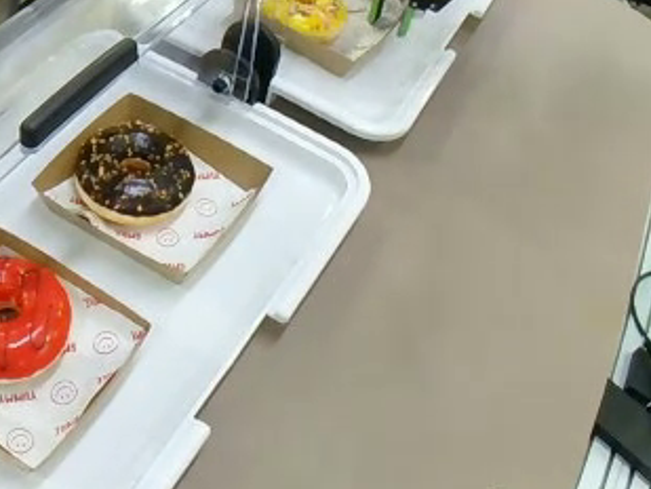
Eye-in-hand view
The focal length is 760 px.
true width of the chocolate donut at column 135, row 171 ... 92 millimeters
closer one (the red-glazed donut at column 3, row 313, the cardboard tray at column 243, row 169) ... The red-glazed donut
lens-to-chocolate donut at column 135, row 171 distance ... 576 millimeters
